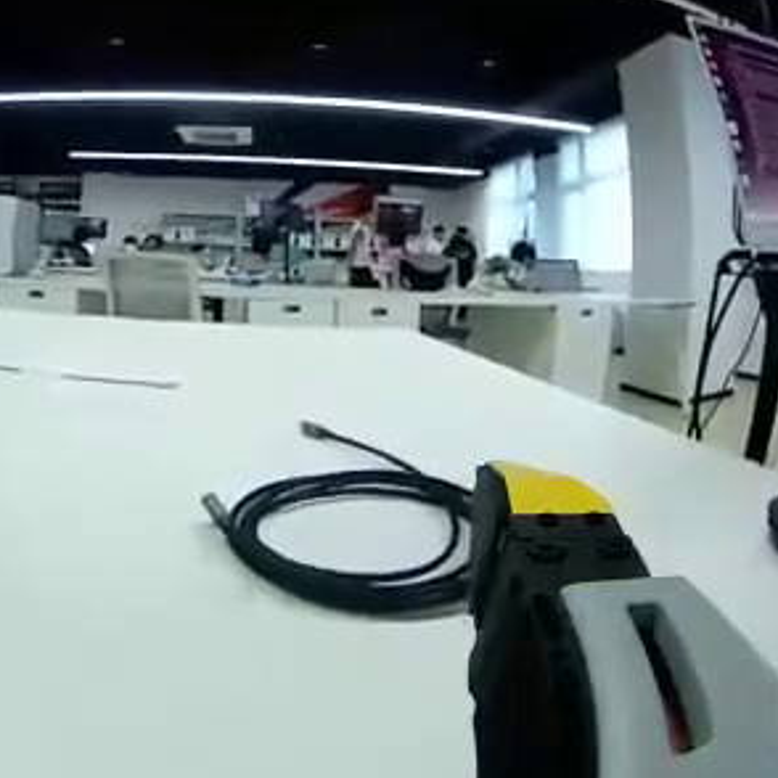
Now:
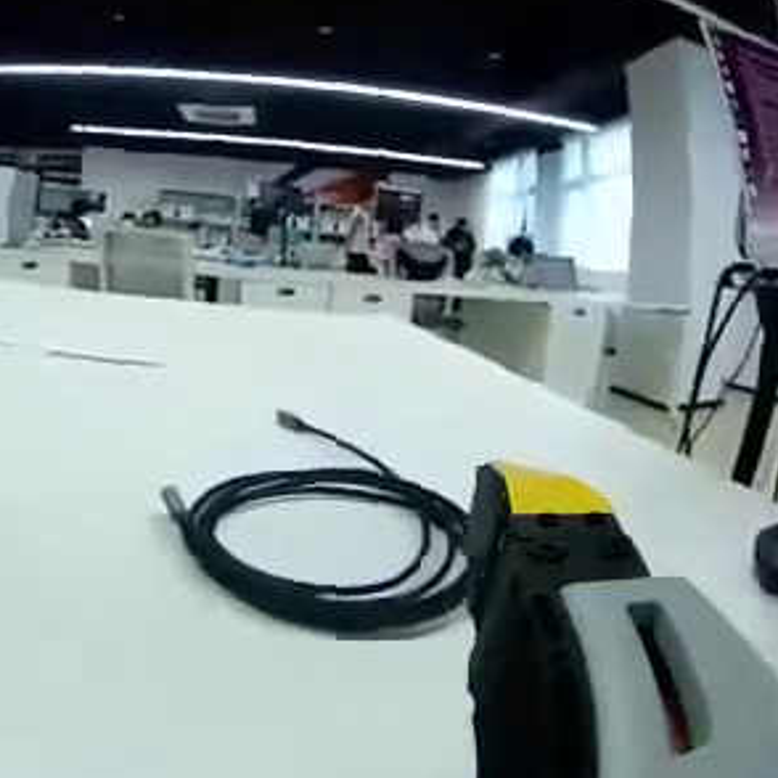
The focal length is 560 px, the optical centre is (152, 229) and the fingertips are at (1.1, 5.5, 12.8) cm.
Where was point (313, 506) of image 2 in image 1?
[351, 505]
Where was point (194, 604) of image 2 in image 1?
[232, 599]
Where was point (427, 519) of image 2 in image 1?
[455, 513]
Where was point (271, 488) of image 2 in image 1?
[308, 490]
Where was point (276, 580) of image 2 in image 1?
[319, 572]
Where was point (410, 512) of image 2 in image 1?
[439, 507]
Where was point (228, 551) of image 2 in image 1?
[272, 549]
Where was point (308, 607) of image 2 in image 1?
[351, 594]
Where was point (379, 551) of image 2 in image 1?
[414, 542]
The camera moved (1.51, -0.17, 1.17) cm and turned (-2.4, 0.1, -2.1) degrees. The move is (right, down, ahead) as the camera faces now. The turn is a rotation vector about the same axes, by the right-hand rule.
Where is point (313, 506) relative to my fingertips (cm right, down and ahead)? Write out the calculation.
In image 1: (351, 505)
Lens distortion: too large to triangulate
Depth ≈ 26.4 cm
Right of the camera ≈ 8.6 cm
Down from the camera ≈ 14.8 cm
From the fingertips = (right, down, depth) - fingertips = (8.6, 14.8, 26.4) - (1.1, 5.5, 12.8) = (7.5, 9.3, 13.6) cm
Between the fingers? no
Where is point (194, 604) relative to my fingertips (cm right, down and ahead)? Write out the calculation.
In image 1: (232, 599)
Lens distortion: too large to triangulate
Depth ≈ 17.5 cm
Right of the camera ≈ 1.6 cm
Down from the camera ≈ 14.1 cm
From the fingertips = (right, down, depth) - fingertips = (1.6, 14.1, 17.5) - (1.1, 5.5, 12.8) = (0.5, 8.6, 4.7) cm
Between the fingers? no
